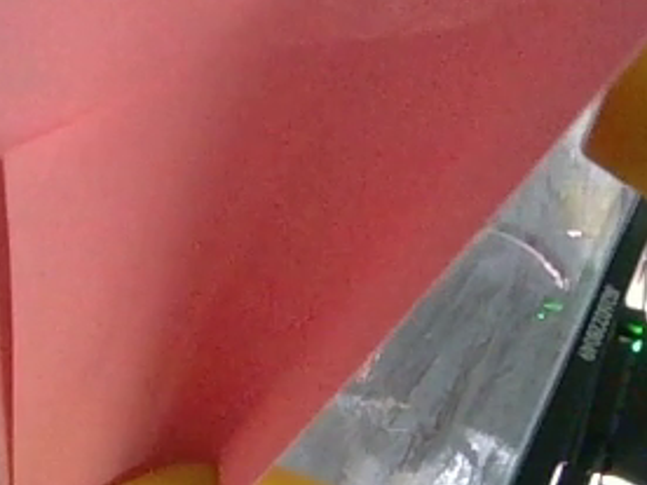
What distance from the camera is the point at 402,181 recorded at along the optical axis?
0.278 feet

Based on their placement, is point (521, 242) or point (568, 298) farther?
point (568, 298)

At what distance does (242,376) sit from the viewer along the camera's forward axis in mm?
90

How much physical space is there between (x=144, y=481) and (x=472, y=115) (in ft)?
0.144

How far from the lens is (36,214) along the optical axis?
0.067 m

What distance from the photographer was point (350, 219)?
0.086 metres

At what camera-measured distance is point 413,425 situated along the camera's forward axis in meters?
0.184

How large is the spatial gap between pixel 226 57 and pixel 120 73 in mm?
11

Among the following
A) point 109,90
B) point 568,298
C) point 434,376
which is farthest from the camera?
point 568,298

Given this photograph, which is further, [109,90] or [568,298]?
[568,298]

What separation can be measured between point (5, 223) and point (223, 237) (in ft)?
0.077

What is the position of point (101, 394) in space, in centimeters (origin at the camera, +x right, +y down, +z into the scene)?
(-2.0, 1.3, 8.0)

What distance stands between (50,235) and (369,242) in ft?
0.100

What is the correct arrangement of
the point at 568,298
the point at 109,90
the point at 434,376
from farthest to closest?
1. the point at 568,298
2. the point at 434,376
3. the point at 109,90

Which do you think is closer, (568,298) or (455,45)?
(455,45)

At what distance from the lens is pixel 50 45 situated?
0.063 m

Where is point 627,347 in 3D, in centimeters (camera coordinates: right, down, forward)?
(11.1, 3.8, 36.3)

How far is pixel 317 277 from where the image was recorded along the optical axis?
0.287 ft

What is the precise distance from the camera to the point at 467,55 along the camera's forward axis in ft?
0.265

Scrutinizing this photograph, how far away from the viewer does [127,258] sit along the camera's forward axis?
77mm

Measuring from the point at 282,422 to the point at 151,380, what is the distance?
0.046 feet

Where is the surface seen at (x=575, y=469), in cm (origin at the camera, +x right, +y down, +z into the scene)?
(8.6, 7.8, 33.9)
